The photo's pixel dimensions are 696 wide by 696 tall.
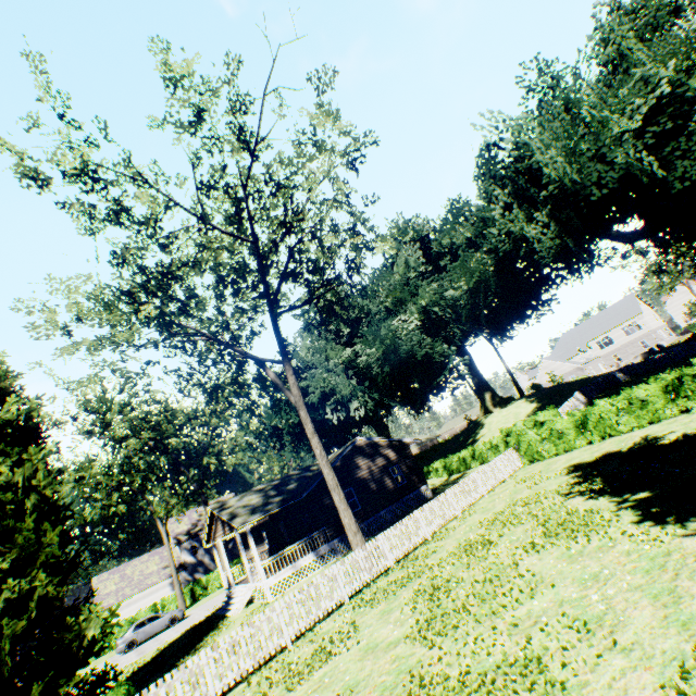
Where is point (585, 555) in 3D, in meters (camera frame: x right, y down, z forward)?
(5.67, 4.94, 8.30)

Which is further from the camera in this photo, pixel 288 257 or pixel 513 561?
pixel 288 257

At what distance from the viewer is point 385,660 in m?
8.05

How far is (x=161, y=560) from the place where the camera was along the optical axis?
51.2m

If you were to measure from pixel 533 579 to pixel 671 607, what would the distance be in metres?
3.29

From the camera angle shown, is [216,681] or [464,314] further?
[464,314]

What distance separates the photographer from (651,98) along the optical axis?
1764 centimetres

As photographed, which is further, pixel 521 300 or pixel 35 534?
pixel 521 300

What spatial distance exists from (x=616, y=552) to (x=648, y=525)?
1.26 metres

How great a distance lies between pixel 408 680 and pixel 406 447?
78.9 ft

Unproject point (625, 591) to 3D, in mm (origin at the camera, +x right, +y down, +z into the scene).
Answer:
(5115, 4474, 6406)

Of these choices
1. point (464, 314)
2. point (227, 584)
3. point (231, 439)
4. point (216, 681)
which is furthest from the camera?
point (464, 314)

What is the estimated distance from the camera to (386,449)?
96.6ft

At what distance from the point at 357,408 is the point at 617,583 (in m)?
29.6

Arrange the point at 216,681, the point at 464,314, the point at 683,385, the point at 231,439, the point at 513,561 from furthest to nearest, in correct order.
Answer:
the point at 464,314 → the point at 231,439 → the point at 683,385 → the point at 216,681 → the point at 513,561

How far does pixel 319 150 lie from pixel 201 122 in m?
7.09

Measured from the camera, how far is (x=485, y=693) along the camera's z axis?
18.5 feet

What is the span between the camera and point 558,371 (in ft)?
221

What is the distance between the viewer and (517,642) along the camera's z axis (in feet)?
21.1

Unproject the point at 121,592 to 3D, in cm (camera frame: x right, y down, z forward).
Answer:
(-3003, 3234, 4609)

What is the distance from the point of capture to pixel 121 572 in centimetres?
4925

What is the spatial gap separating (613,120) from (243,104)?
19430mm

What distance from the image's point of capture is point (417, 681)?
667cm
